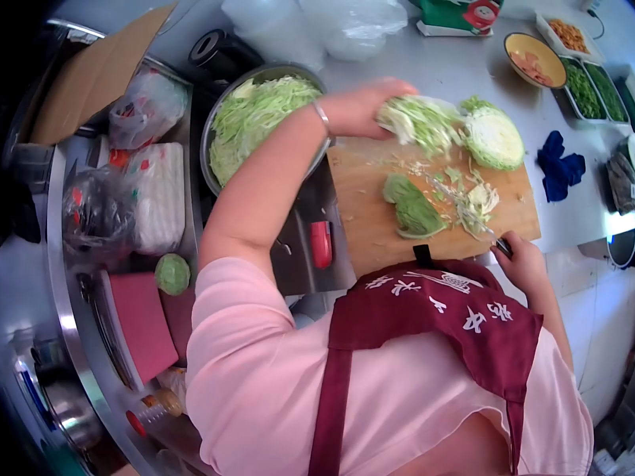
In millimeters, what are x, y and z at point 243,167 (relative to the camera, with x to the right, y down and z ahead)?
(-91, -85, 277)

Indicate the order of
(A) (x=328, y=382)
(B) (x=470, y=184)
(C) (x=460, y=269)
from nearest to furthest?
(A) (x=328, y=382) → (C) (x=460, y=269) → (B) (x=470, y=184)

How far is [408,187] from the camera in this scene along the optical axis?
44.0cm

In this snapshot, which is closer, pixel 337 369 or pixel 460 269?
pixel 337 369

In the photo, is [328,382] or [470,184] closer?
[328,382]

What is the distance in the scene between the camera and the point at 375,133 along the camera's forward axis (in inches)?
11.35

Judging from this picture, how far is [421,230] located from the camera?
0.459 metres

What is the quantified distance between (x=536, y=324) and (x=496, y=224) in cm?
34.3

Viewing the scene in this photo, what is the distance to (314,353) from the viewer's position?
0.188m

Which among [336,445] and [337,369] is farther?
[337,369]

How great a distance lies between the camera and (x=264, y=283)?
248 millimetres

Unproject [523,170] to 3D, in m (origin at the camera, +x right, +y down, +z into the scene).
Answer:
(0.493, -0.175, 0.421)

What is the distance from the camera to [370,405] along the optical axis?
151 millimetres

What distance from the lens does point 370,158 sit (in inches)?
21.43

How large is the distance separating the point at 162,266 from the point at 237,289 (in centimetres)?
44.8

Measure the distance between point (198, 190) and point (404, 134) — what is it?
0.580 metres

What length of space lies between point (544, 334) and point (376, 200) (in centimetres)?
44.0

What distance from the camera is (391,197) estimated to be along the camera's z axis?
0.472m

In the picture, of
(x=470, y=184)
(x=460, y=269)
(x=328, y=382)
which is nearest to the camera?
(x=328, y=382)

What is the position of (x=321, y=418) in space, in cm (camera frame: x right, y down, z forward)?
(-0.1, 12.7, 13.9)

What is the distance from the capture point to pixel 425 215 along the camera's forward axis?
433 millimetres

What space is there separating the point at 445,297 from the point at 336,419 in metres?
0.168

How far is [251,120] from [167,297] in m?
0.595
